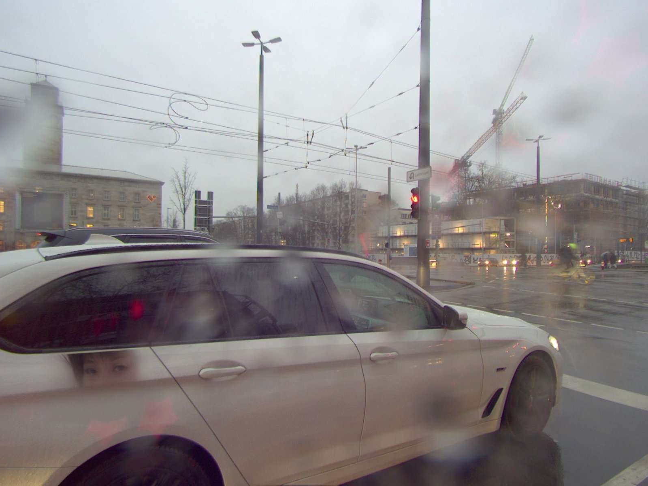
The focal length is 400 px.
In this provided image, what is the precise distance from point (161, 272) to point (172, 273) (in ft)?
0.18

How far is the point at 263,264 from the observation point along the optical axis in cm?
226

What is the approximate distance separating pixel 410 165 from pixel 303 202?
9.44 m

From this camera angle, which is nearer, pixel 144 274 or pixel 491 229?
pixel 144 274

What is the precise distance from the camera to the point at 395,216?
15.4 metres

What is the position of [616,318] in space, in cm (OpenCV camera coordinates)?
(584, 145, 831)

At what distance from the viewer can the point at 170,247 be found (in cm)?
202

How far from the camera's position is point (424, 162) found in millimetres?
14663

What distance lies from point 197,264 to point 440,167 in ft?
44.7

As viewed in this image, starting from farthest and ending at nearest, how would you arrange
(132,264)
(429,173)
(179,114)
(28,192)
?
(28,192) → (429,173) → (179,114) → (132,264)

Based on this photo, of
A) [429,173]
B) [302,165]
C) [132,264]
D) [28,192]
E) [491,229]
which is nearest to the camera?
[132,264]

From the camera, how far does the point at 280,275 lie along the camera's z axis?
2291 millimetres

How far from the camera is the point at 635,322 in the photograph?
8.13 m

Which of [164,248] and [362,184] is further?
[362,184]

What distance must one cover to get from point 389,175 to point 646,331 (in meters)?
9.47

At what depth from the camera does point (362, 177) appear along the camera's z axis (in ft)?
50.6

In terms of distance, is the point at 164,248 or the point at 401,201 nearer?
the point at 164,248

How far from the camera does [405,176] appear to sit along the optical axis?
15.3m

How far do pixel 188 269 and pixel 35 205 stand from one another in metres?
53.9

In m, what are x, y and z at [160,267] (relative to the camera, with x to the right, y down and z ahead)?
(-0.83, 0.12, 1.99)

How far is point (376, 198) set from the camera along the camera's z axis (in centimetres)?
1536

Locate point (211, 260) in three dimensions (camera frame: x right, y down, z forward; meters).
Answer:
(-0.61, 0.09, 2.11)

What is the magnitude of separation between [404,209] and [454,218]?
70368 millimetres
